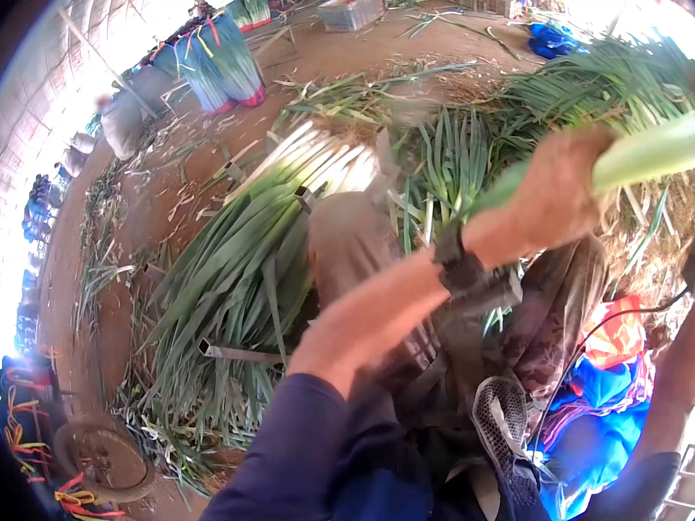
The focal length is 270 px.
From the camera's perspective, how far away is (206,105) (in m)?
1.533

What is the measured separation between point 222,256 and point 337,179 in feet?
1.203

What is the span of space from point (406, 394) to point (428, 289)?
25.6cm

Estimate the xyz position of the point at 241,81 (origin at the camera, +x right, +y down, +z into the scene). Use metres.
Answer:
(-0.694, -1.111, 1.301)

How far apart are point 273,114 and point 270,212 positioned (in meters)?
1.133

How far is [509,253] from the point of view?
0.587ft

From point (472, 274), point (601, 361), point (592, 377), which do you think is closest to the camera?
point (472, 274)

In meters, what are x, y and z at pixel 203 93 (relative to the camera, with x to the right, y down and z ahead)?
(-1.053, -1.173, 1.419)

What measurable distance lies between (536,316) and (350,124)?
26.85 inches

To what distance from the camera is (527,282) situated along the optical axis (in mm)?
421

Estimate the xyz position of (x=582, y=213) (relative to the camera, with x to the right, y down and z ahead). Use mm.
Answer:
(174, -37, 139)

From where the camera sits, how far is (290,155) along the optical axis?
28.79 inches

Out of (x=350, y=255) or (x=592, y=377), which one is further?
(x=592, y=377)

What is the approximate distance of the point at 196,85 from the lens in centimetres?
134.6

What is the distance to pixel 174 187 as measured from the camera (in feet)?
4.657

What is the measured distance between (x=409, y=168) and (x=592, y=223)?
935 mm

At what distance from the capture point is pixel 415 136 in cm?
105.6

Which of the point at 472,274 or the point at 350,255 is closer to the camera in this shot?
the point at 472,274

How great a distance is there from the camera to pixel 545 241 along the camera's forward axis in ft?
0.530

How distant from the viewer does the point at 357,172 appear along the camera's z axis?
0.737 m

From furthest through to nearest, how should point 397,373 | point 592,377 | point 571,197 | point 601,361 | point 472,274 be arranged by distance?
1. point 601,361
2. point 592,377
3. point 397,373
4. point 472,274
5. point 571,197

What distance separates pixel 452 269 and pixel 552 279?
30.4 centimetres
